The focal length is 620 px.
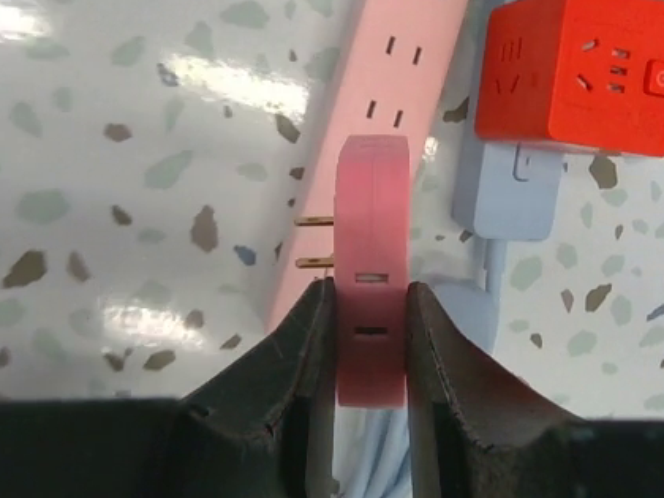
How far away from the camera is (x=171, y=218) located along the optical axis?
0.278 meters

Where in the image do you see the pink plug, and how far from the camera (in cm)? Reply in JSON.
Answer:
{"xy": [373, 253], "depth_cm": 13.6}

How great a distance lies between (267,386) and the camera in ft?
0.284

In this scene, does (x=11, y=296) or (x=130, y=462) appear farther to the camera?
(x=11, y=296)

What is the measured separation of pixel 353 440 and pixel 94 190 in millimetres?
172

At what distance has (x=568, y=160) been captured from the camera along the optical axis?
0.322 metres

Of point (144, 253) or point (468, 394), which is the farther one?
point (144, 253)

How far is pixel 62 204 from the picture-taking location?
0.266 m

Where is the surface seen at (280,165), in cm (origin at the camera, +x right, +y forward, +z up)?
(-2.3, 28.5, 3.8)

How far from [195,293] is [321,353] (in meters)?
0.196

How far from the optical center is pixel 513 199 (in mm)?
287

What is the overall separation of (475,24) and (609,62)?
0.091 meters

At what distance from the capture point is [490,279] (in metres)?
0.304

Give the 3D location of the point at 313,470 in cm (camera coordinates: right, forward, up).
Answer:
(-0.2, 8.3, -2.9)

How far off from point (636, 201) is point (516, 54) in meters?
0.146

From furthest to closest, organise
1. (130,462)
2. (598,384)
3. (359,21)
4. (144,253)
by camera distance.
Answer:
(598,384) → (144,253) → (359,21) → (130,462)

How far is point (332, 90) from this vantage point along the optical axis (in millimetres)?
268

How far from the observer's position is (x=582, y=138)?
22.2 centimetres
